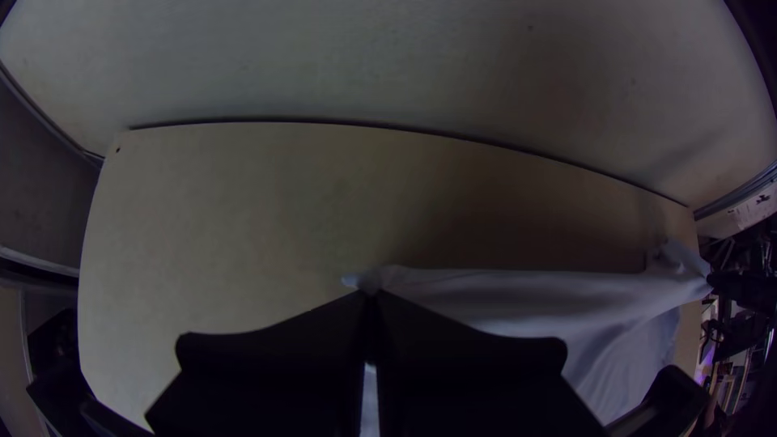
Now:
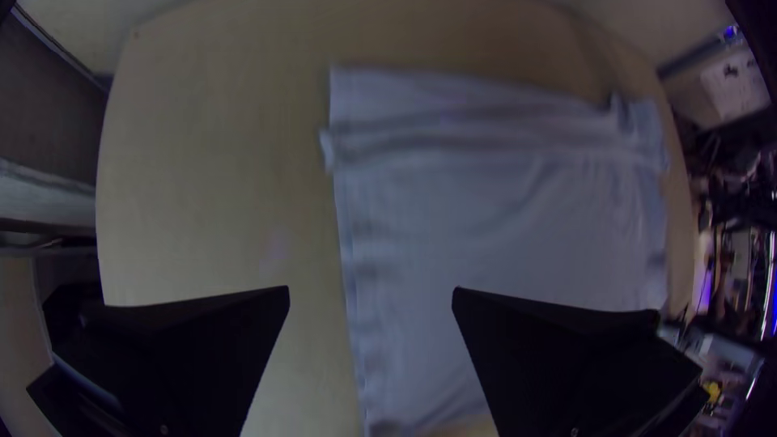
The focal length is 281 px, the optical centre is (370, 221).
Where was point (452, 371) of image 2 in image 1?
out of view
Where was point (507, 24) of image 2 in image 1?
[574, 223]
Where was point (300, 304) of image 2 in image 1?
out of view
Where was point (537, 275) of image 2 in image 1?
out of view
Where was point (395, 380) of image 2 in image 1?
out of view
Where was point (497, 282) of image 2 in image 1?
out of view
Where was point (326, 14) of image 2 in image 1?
[350, 222]
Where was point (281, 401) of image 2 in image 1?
out of view
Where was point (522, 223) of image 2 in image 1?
out of view
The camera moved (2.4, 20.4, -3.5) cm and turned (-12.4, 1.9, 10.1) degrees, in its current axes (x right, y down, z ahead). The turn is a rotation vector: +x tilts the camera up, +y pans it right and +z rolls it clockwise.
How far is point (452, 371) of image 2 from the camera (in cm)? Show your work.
In image 1: out of view, so can't triangulate
Depth ~ 25.5 cm
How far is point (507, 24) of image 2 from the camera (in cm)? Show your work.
In image 1: (574, 223)
Lens distortion: too large to triangulate
Depth ~ 31.4 cm
